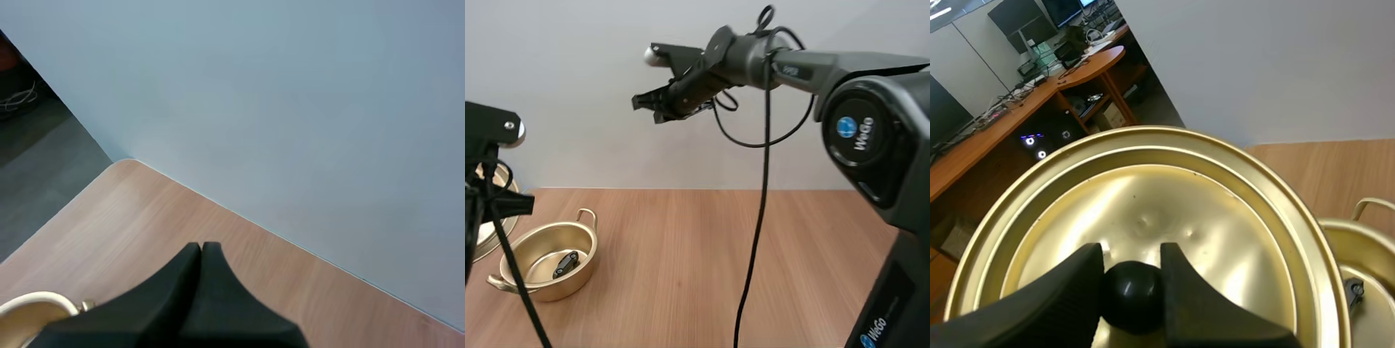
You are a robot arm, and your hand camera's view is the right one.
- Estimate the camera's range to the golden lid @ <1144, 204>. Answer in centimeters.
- The depth is 16.2 centimeters.
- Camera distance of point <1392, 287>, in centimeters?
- Maybe 30.0 centimeters.
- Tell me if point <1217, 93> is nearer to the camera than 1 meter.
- Yep.
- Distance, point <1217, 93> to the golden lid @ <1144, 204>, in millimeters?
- I'd say 464 millimeters.
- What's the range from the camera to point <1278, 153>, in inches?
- Depth: 22.2 inches.
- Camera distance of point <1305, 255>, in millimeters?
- It's roughly 129 millimeters from the lens.
